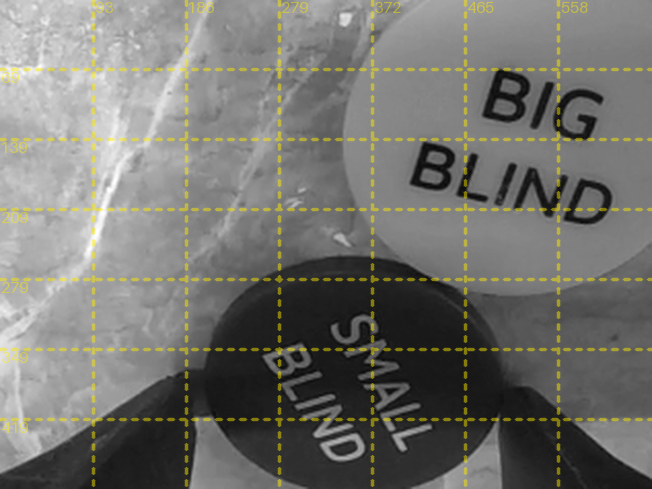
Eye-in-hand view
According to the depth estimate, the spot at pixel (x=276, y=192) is 13 cm from the camera.
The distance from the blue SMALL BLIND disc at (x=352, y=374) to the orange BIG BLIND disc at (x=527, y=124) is 5 cm.
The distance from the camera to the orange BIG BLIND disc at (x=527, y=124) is 12 cm.
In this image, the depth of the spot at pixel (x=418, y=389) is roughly 14 cm.
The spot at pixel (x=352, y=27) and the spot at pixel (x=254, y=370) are 6 cm apart.
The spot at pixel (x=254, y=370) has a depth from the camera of 14 cm.
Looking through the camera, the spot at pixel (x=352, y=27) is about 12 cm away.
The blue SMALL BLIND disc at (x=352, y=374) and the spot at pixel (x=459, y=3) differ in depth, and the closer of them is the spot at pixel (x=459, y=3).
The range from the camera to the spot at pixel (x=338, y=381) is 14 cm.
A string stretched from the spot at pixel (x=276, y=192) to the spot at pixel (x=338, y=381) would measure 3 cm.
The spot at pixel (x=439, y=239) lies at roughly 13 cm from the camera.
